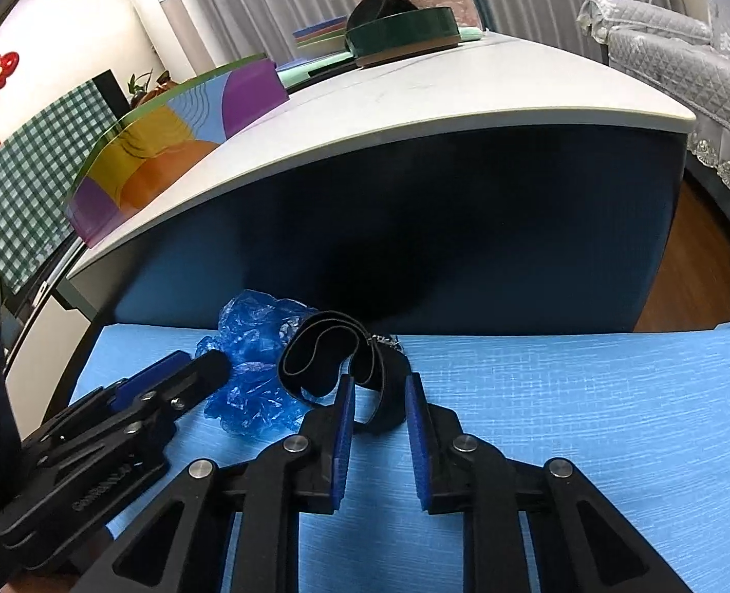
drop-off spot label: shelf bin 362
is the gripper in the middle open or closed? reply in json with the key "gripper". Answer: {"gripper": "open"}
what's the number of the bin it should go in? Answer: it should go in bin 362.
hey which is further back, the black strap seen at (328, 356) or point (192, 73)
Answer in a sentence. Answer: Comparing point (192, 73) and the black strap seen at (328, 356), the more distant object is point (192, 73).
In this image, which is closer: point (409, 164) or point (355, 93)? Answer in a sentence. Answer: Of point (409, 164) and point (355, 93), nearest the camera position is point (409, 164).
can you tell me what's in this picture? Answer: a black gripper is reaching toward a coiled black strap and a crumpled blue plastic bag on a blue surface, with a white-topped piece of furniture behind them.
From where this photo was taken, how far away is point (411, 160)? (in mm) Roughly is fine. Answer in a sentence. Answer: From the viewpoint of this photo, point (411, 160) is 89 millimeters away.
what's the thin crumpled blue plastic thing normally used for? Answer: holding or carrying things
If I drew a straight line from the black strap seen at (328, 356) to point (192, 73), how long would it be? (in mm) Roughly is fine. Answer in a sentence. Answer: The distance from the black strap seen at (328, 356) to point (192, 73) is 1971 millimeters.
